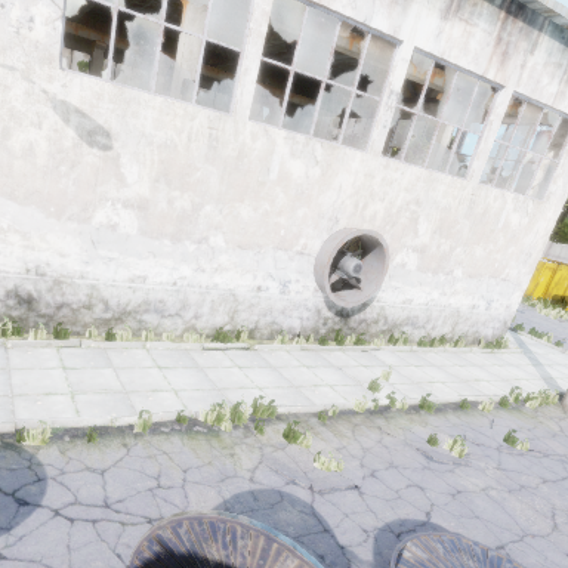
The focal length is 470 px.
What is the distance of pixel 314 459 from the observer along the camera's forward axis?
7987 millimetres

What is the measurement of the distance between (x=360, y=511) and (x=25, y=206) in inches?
330

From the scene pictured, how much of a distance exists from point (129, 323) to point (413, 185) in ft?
29.2

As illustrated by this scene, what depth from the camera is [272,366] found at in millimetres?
11720

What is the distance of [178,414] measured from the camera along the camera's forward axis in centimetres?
803

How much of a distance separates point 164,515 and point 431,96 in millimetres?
22501

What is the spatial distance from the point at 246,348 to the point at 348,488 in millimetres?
5445

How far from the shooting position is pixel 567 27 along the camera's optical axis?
15.5 metres

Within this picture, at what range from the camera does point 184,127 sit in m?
10.5

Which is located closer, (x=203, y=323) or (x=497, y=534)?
(x=497, y=534)

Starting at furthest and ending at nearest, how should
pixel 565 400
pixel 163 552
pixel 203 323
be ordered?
1. pixel 565 400
2. pixel 203 323
3. pixel 163 552

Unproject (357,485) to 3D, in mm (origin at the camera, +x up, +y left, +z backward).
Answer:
(-3330, -1167, -7617)

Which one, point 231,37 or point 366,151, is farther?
point 231,37

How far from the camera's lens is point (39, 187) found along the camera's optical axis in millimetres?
9210

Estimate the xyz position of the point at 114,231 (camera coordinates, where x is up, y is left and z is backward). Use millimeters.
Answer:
(1125, 3787, -10275)

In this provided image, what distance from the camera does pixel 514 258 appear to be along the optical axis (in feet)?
59.5

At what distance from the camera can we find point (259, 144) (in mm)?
11532

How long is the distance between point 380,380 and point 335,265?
355cm

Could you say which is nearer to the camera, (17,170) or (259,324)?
(17,170)

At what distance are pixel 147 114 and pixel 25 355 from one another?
5.54 meters

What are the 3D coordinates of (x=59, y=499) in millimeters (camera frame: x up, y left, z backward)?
(-2799, 2912, -5555)

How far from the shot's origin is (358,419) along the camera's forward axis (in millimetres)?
10113

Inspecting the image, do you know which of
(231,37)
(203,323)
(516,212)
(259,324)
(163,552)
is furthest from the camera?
(231,37)
